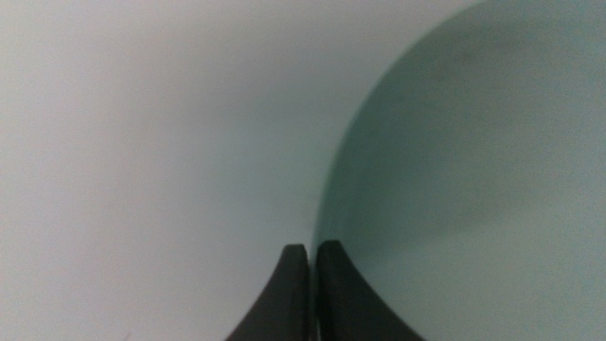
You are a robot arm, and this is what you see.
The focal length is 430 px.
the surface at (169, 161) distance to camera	0.161 m
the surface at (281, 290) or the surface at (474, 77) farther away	the surface at (474, 77)
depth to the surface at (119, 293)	0.153 m
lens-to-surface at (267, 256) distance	0.160 m
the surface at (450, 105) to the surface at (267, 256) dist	0.087 m
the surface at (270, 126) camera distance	0.167 m
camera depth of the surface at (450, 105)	0.158 m
